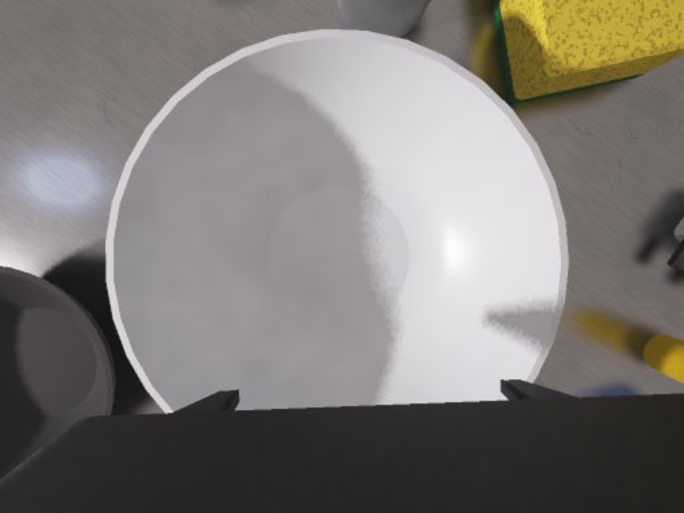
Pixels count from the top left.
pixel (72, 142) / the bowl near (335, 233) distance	0.150 m
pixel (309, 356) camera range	0.203 m
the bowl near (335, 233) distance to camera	0.203 m
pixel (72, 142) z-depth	0.206 m
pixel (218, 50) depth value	0.200 m
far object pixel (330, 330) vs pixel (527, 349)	Pixel (330, 330)
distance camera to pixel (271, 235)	0.204 m
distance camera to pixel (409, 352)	0.197 m
